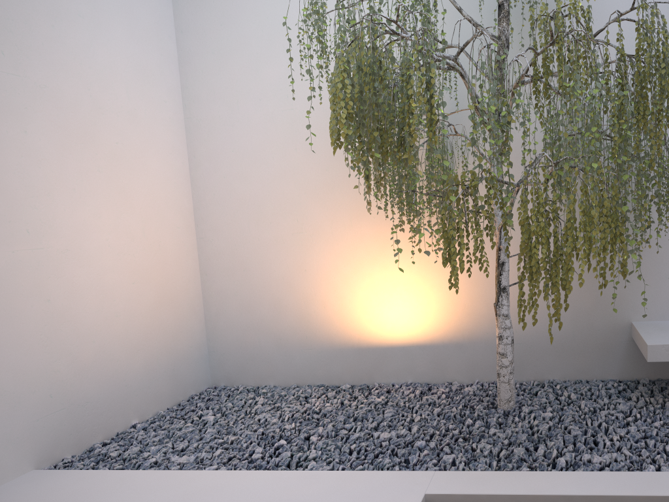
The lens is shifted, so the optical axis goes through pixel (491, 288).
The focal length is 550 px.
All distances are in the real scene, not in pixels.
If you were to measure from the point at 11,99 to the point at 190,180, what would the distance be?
1.35 meters

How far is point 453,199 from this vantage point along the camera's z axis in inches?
96.0

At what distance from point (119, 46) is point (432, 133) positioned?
2553mm

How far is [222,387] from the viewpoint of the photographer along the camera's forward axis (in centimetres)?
421

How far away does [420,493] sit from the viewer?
236 cm

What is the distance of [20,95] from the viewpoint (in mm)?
2800

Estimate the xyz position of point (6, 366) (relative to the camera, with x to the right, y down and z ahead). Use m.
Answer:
(-2.37, 0.38, 2.70)

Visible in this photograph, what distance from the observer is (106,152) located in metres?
3.33

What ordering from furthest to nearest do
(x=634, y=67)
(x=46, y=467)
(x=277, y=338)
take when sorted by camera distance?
(x=277, y=338)
(x=46, y=467)
(x=634, y=67)

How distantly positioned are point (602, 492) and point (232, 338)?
315cm

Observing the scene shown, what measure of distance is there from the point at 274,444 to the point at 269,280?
57.2 inches

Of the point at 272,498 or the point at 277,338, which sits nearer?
the point at 272,498

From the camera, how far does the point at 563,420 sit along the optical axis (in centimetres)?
321

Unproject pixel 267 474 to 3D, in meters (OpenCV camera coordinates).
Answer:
(-1.04, 0.89, 2.63)

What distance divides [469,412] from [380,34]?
84.9 inches

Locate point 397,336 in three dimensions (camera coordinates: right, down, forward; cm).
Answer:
(-67, 35, 405)

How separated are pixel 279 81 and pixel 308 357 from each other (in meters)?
2.01

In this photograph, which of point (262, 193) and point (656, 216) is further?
point (262, 193)

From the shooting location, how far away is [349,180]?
394 cm

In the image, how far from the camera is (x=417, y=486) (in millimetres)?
2423

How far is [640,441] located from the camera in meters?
2.85

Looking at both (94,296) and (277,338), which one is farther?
(277,338)

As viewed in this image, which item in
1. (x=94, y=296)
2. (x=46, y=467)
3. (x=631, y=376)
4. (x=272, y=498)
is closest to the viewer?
(x=272, y=498)
